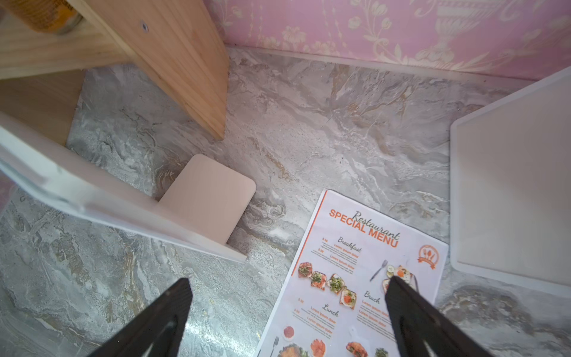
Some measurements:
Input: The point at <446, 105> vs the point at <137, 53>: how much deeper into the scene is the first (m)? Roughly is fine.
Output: 0.16
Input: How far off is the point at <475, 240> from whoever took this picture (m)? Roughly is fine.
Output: 0.28
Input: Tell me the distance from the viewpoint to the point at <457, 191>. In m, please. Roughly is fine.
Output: 0.32
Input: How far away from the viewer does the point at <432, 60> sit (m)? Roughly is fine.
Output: 0.39
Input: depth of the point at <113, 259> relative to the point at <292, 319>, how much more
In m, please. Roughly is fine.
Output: 0.07
